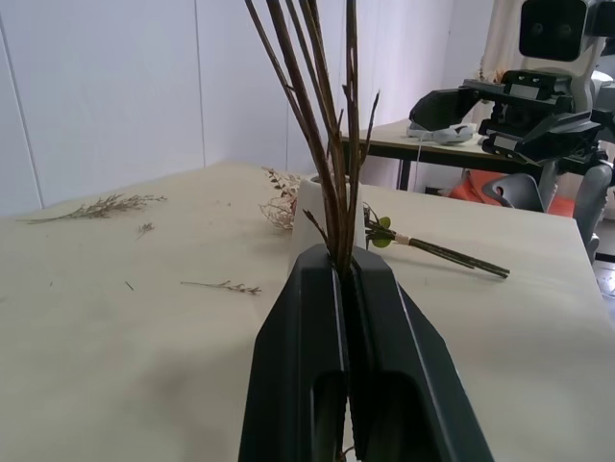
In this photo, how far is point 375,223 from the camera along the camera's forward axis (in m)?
0.481

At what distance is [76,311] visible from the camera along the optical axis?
327mm

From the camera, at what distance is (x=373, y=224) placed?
47.8cm

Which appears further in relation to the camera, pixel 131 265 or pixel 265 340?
pixel 131 265

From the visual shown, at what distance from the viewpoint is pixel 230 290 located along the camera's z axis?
37.7 cm

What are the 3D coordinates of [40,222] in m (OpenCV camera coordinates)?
(-0.376, -0.013, 0.528)

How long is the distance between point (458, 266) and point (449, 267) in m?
0.015

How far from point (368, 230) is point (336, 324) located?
0.419m

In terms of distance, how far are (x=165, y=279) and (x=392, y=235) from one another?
0.889ft

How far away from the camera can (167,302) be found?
1.151 feet

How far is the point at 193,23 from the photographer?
0.757 m

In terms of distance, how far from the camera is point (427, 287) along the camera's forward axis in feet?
1.382

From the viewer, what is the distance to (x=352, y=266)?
0.082 metres

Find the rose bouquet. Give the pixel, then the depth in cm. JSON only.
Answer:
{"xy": [437, 253], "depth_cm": 47.1}

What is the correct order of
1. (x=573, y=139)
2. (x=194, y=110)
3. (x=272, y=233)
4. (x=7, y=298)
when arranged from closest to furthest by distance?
1. (x=573, y=139)
2. (x=7, y=298)
3. (x=272, y=233)
4. (x=194, y=110)

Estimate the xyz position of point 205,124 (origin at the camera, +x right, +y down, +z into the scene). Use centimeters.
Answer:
(-23.0, -24.2, 85.0)

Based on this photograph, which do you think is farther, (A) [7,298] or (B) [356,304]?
(A) [7,298]

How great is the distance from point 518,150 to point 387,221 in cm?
27.3
